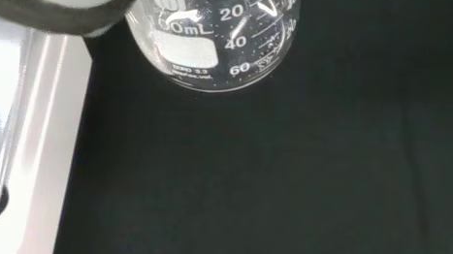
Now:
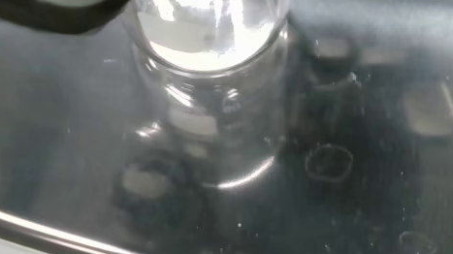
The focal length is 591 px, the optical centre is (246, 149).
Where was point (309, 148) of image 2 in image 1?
out of view
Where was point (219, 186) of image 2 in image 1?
out of view
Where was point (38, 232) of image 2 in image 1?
out of view
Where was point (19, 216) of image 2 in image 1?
out of view
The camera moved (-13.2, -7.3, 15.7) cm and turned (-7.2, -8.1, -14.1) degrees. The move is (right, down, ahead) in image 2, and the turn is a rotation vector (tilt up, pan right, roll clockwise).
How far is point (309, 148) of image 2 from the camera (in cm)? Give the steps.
Match in image 1: out of view, so can't triangulate
Depth by eye ≈ 16.6 cm
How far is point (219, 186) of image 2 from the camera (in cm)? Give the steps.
Match in image 1: out of view, so can't triangulate
Depth by eye ≈ 16.3 cm
